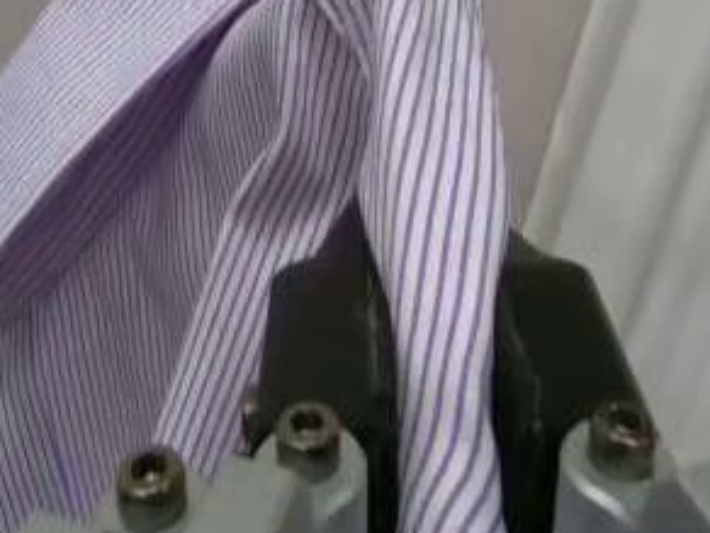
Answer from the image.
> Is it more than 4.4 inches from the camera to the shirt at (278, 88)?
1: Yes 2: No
1
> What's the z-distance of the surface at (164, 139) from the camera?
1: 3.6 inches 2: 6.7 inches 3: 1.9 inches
2
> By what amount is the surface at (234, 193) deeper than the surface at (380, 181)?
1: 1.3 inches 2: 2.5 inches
1
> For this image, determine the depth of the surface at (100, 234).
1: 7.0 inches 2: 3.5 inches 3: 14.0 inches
1
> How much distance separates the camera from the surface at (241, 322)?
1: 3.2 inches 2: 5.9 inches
2
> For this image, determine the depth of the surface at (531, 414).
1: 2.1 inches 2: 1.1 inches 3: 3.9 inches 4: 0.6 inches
3
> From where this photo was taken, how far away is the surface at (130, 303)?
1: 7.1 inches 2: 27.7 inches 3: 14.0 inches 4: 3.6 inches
1
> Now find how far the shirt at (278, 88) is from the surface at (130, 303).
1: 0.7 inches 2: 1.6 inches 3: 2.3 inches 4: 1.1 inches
3
